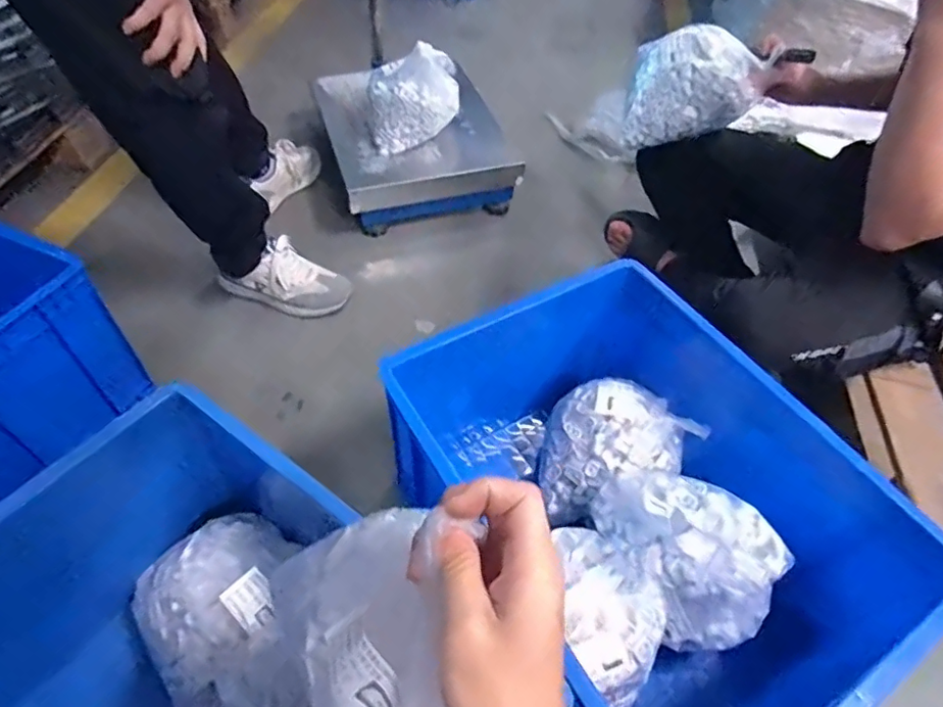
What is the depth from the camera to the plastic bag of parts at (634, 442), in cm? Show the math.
Edges: (546, 508), (709, 429)
Actual size across the view: about 26.9 cm
Size in the image = sqrt((709 - 546)^2 + (508 - 429)^2) = 181 px
Focal length: about 570 px
Depth = focal length * actual size / size in the image = 570 * 26.9 / 181 = 84.7 cm
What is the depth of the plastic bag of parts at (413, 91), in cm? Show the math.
Edges: (417, 42), (417, 146)
Actual size across the view: about 22.3 cm
Size in the image = 146 - 42 = 104 px
Depth = focal length * actual size / size in the image = 570 * 22.3 / 104 = 122.2 cm
